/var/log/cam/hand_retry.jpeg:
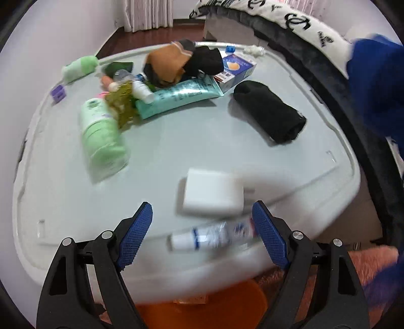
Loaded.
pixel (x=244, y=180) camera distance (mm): 166
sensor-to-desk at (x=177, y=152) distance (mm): 173
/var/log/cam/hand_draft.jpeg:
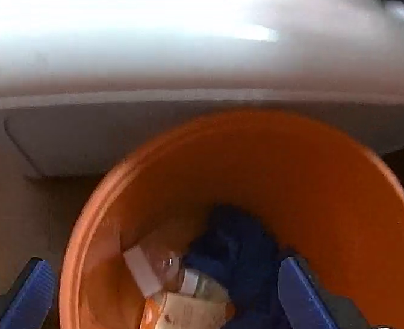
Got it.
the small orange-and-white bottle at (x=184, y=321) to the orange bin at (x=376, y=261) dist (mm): 242
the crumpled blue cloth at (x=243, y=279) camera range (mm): 391
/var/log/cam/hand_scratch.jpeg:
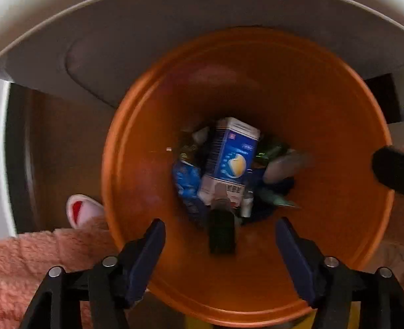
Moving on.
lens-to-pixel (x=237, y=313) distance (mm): 129
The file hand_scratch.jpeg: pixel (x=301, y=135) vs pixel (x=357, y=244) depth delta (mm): 115
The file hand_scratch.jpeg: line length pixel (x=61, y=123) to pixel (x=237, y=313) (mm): 487
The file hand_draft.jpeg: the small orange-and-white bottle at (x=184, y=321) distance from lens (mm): 411
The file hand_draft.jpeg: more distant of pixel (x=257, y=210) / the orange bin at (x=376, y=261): pixel (x=257, y=210)
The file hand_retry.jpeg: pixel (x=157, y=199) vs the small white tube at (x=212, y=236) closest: small white tube at (x=212, y=236)
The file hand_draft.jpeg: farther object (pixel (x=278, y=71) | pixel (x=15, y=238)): pixel (x=15, y=238)
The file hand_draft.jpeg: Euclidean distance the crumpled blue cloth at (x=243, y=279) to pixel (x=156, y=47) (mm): 318
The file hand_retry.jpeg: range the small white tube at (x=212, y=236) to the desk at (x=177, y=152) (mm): 98
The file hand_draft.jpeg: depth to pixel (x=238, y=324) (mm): 374
